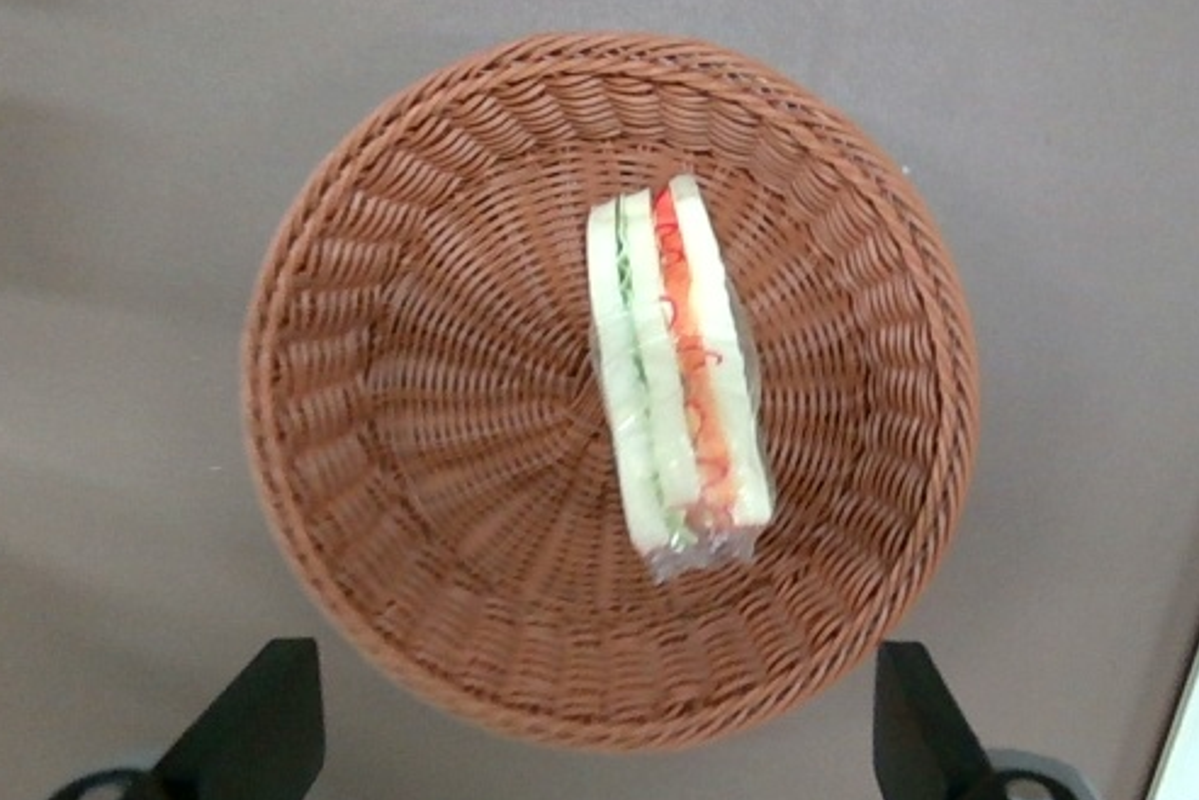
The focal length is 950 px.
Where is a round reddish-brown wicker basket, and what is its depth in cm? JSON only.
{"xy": [429, 436], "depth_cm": 42.1}
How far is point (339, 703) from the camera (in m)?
0.458
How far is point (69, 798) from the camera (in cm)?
10.3
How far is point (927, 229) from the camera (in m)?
0.353
